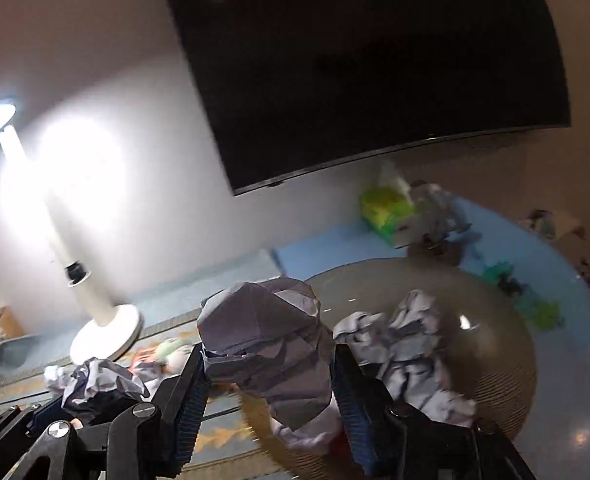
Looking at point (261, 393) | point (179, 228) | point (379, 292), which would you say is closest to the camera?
point (261, 393)

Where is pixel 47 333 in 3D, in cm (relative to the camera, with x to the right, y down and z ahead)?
(-54.4, 19.1, 47.2)

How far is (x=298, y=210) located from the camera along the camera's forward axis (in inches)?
21.50

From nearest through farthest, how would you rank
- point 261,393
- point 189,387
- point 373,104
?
1. point 189,387
2. point 261,393
3. point 373,104

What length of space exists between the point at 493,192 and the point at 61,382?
0.99 metres

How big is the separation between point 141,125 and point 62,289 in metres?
0.36

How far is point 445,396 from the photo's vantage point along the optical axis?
0.628ft

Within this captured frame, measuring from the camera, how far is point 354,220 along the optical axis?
0.58 m

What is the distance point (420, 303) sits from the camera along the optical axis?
0.28m

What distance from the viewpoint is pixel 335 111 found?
1.278 feet

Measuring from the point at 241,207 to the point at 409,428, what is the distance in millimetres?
483

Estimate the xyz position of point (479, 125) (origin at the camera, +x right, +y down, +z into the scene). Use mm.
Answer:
(345, -222, 456)

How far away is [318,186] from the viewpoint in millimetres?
541

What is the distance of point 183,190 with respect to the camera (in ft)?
1.56

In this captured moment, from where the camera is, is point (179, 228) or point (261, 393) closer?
point (261, 393)

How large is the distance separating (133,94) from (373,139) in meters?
0.38

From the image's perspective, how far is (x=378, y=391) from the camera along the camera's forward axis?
0.08 meters

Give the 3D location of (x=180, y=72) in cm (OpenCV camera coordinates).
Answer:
(-17.1, -27.1, 39.6)

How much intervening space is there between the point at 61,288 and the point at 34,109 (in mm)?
354

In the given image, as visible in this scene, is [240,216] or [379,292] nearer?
[379,292]

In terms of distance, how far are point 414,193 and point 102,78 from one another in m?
0.52

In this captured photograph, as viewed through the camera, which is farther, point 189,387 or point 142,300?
point 142,300

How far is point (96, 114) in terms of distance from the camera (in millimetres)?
379
